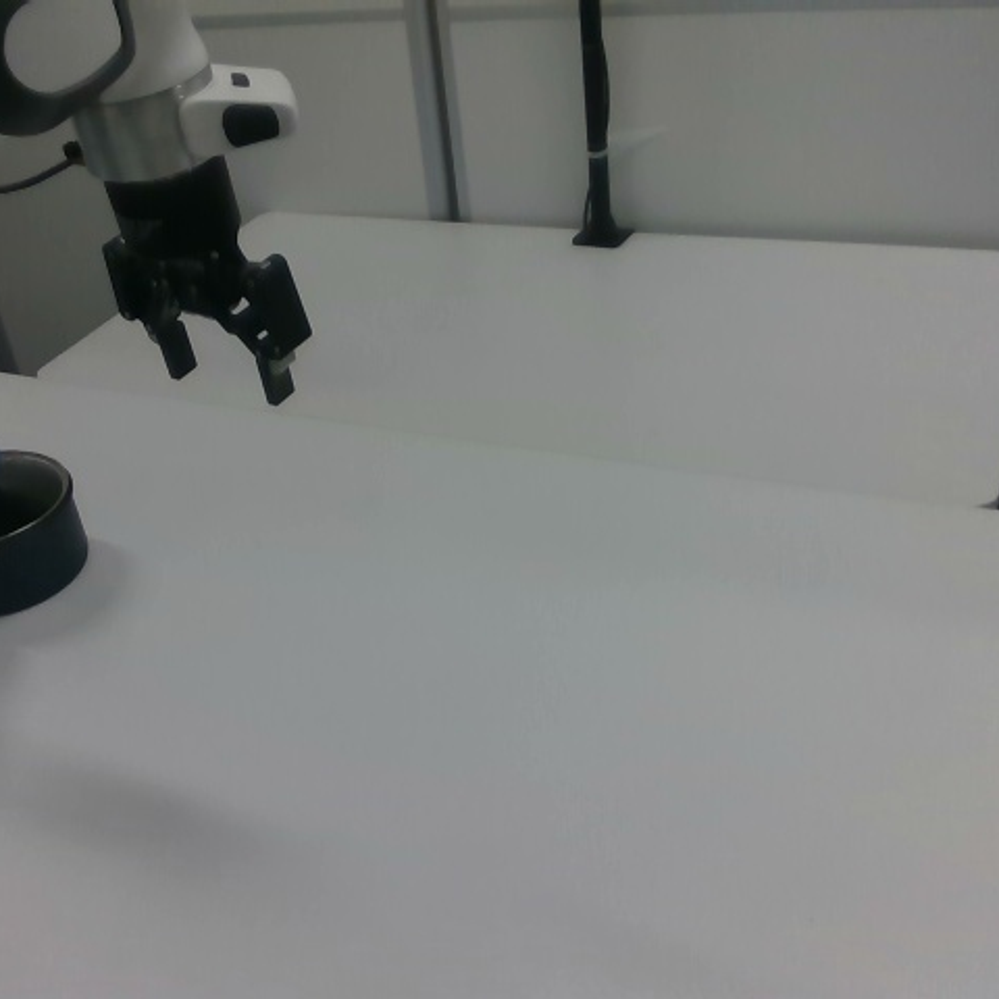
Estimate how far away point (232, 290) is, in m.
0.796
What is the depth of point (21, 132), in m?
0.651
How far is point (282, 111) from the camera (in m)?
0.739
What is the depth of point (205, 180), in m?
0.756
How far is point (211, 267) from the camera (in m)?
0.791
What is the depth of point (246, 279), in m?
0.777
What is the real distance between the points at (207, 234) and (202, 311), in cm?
6.6
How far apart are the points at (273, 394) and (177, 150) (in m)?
0.174
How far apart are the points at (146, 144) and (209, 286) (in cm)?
10.7
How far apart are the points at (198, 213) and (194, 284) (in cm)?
5.2
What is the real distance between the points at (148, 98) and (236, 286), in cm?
13.0
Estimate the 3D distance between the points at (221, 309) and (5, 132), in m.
0.190
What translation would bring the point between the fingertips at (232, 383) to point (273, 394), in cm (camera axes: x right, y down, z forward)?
3.3, 1.0, -3.8
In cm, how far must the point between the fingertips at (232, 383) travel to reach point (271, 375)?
5.5
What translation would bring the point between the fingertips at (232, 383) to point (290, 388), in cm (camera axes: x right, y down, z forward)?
4.4, 0.6, -3.6
